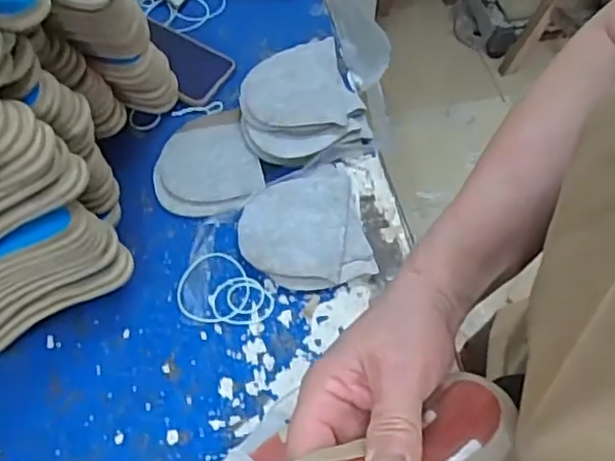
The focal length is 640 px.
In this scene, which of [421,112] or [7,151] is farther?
[421,112]

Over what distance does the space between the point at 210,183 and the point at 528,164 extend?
380mm

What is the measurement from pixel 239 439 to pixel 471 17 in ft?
4.928

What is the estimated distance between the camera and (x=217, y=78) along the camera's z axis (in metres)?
0.725

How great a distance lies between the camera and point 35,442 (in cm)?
51.9

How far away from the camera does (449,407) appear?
33.0cm

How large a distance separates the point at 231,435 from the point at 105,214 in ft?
0.755

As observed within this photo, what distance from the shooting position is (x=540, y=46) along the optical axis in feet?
5.365

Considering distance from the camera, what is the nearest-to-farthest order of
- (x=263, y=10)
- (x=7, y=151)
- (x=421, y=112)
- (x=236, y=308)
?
(x=7, y=151) < (x=236, y=308) < (x=263, y=10) < (x=421, y=112)

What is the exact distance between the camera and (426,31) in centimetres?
175.6

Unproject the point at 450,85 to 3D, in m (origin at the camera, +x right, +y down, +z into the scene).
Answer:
(0.357, -0.362, 1.602)

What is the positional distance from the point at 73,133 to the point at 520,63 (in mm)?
1393

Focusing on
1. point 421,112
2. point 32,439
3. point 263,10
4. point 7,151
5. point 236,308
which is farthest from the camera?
point 421,112

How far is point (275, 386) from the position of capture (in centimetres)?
55.4

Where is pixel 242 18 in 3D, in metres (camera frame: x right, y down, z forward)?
(-0.079, -0.259, 0.785)

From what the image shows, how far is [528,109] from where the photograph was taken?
36.9 centimetres

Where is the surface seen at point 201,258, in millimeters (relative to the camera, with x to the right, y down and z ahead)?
(-101, 27, 615)

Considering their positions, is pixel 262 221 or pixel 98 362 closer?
pixel 98 362

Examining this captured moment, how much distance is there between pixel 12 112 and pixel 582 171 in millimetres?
374

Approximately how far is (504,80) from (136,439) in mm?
1409

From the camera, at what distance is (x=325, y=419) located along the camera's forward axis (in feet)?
0.915

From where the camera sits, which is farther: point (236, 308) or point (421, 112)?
point (421, 112)

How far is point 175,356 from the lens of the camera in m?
0.566
